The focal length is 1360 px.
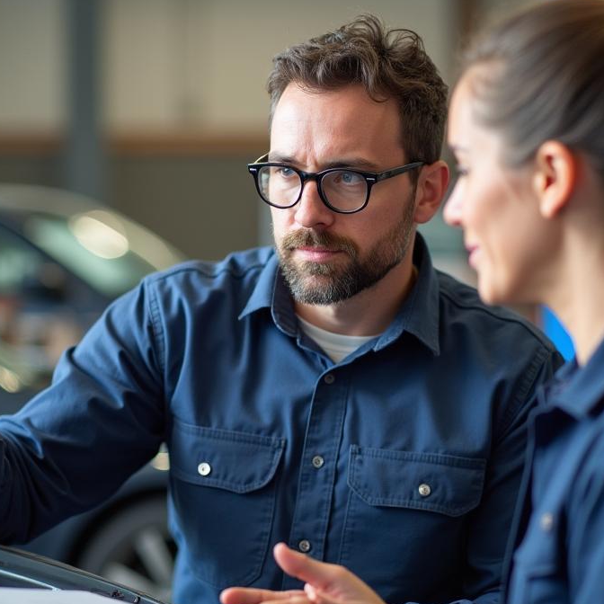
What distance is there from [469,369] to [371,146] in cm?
39

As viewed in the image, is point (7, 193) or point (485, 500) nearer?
point (485, 500)

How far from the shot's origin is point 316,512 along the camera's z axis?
84.1 inches

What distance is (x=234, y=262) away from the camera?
240cm

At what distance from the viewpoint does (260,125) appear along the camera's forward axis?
44.8 ft

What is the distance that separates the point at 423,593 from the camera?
2.11 metres

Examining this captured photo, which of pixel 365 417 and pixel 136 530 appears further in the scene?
pixel 136 530

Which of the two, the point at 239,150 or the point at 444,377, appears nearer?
the point at 444,377

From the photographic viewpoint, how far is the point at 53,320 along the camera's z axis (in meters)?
6.46

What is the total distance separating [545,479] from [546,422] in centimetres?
6

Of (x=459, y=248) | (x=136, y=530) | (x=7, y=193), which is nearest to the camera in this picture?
(x=136, y=530)

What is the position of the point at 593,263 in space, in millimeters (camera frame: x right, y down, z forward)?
(289, -38, 1354)

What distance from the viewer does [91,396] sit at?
7.33 ft

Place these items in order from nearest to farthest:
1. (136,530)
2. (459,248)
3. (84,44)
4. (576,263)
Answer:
(576,263) < (136,530) < (459,248) < (84,44)

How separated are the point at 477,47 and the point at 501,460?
34.1 inches

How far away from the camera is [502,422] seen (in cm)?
215

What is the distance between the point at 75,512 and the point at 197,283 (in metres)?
0.44

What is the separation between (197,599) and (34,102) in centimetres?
1192

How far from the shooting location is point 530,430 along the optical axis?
145 centimetres

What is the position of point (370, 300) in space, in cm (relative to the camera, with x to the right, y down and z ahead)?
(11, 0, 223)

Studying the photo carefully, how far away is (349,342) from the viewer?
2245 millimetres

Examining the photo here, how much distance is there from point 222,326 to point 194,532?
35cm

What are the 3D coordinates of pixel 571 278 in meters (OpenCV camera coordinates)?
(0.27, -0.02, 1.37)
